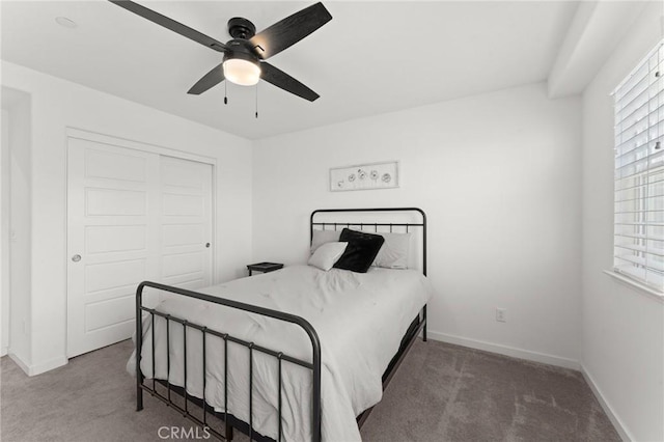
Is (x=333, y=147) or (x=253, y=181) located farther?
(x=253, y=181)

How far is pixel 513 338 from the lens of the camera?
8.49ft

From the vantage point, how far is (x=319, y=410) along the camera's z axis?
1097mm

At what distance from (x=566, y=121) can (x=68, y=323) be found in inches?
187

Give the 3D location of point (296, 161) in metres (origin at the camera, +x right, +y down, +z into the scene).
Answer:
(-0.50, -0.84, 3.92)

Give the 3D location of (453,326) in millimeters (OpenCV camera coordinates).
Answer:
(1244, 1074, 2852)

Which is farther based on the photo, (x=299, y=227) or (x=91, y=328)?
(x=299, y=227)

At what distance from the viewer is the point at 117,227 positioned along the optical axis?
2.91 metres

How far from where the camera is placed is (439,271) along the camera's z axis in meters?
2.92

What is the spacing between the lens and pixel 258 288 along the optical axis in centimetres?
214

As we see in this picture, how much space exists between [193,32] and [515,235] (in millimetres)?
2875

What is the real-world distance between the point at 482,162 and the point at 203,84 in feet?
8.23

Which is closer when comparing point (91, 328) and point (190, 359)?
point (190, 359)

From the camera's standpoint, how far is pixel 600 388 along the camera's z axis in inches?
76.2

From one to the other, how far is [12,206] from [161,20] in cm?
262

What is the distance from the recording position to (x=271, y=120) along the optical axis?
11.5 ft

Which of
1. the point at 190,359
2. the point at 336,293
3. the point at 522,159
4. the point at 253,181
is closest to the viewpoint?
the point at 190,359

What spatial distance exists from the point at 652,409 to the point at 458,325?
1.51 m

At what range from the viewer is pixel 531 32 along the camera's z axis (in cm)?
185

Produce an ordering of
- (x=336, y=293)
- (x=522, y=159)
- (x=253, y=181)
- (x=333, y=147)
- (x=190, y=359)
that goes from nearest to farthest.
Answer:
(x=190, y=359), (x=336, y=293), (x=522, y=159), (x=333, y=147), (x=253, y=181)

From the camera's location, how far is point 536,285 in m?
2.51

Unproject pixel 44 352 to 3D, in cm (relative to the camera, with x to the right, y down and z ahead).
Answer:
(-243, 111, 236)

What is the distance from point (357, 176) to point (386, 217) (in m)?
0.61
